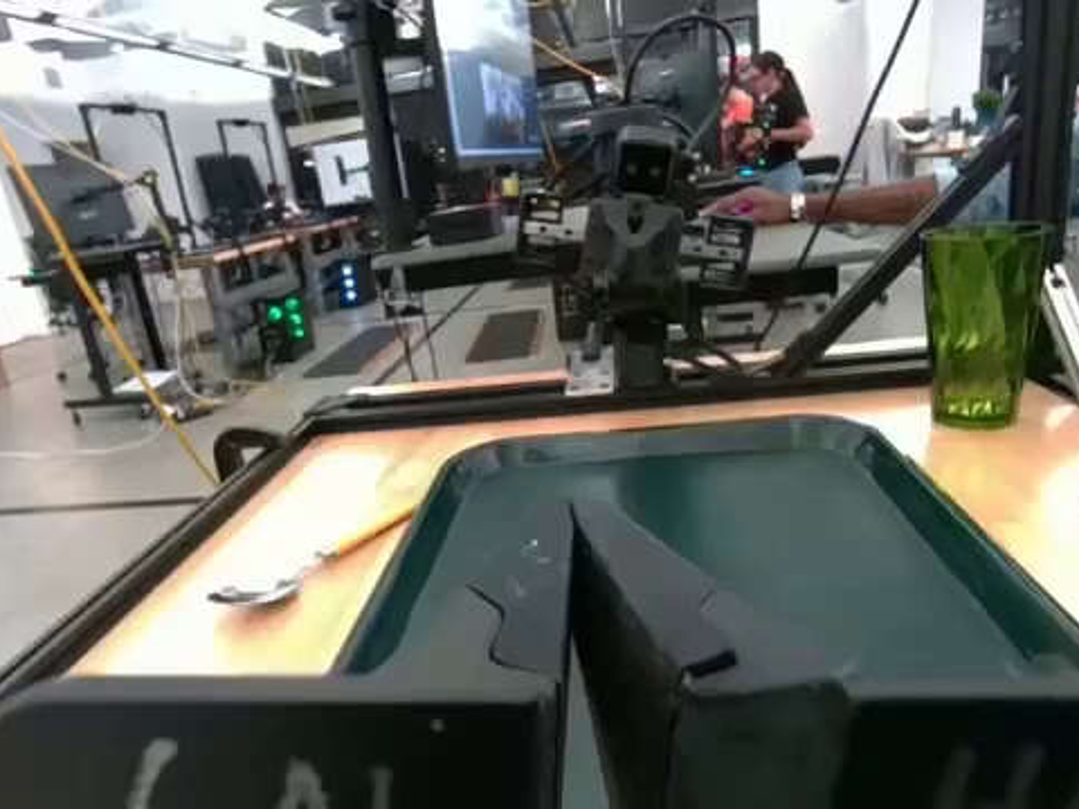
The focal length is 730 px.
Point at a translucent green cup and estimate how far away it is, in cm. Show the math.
Pixel: (983, 261)
Edges: (987, 226), (996, 428)
Size in the image = √((996 - 987)² + (428 - 226)²) = 202 px
Actual size ≈ 16.3 cm
Distance from the camera = focal length × actual size / size in the image = 730 × 16.3 / 202 = 58.9 cm
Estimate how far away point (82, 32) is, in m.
4.904
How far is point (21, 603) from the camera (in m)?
2.346
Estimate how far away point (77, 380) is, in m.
5.042
